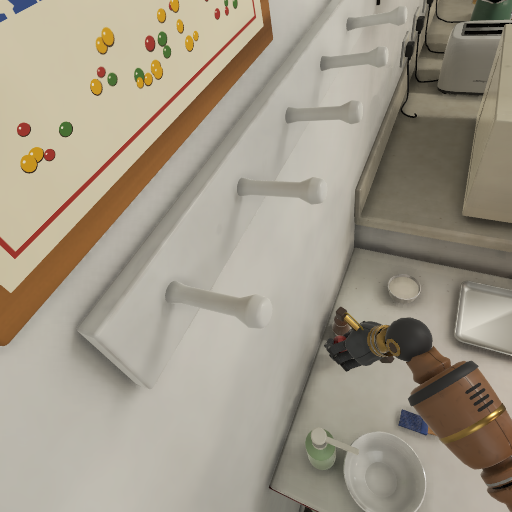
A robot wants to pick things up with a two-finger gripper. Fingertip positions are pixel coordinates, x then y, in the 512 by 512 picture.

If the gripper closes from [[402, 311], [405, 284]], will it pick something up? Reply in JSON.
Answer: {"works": false, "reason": "finger_hits_object"}

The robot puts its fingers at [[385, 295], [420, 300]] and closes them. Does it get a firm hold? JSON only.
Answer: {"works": true}

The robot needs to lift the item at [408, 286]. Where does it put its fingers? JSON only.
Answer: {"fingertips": [[386, 294], [421, 297]]}

